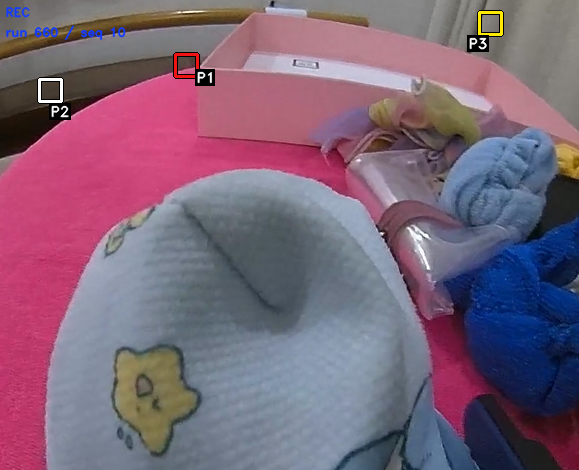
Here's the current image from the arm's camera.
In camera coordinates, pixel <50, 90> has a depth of 41 inches.
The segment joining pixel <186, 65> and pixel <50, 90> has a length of 17 inches.
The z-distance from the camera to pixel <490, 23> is 46 inches.
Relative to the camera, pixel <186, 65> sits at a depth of 47 inches.
